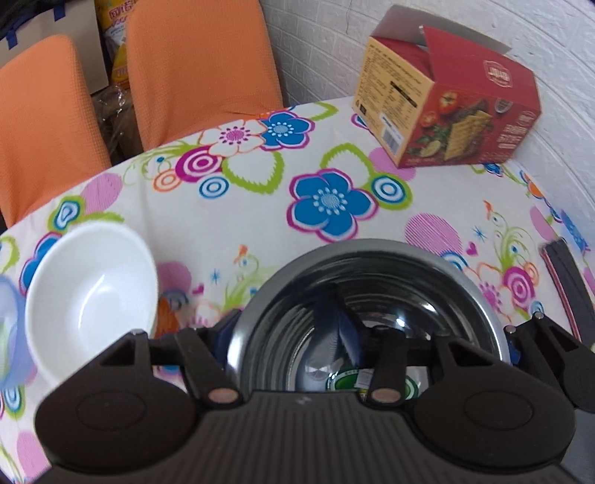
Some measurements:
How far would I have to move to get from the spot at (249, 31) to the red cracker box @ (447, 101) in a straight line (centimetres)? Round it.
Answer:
About 59 cm.
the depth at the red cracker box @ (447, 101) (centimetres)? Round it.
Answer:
About 21 cm.
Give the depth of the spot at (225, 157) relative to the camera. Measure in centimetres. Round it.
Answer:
About 26 cm.
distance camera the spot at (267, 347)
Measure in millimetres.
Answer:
About 124 mm.
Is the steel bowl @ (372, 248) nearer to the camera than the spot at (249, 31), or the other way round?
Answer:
The steel bowl @ (372, 248).
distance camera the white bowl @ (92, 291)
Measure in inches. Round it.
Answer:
About 7 in.
